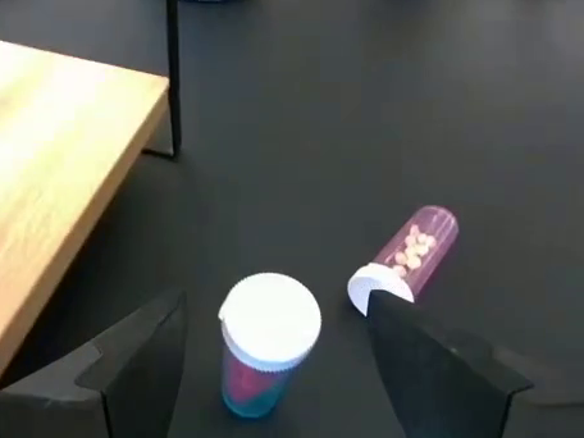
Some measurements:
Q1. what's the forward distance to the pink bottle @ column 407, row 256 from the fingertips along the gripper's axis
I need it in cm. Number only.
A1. 7.0

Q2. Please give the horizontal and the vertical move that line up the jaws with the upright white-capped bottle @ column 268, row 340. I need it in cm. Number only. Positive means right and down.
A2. -0.3, 0.5

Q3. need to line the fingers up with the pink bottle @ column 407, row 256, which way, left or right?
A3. right

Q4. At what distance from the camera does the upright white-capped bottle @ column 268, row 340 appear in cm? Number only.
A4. 10.4

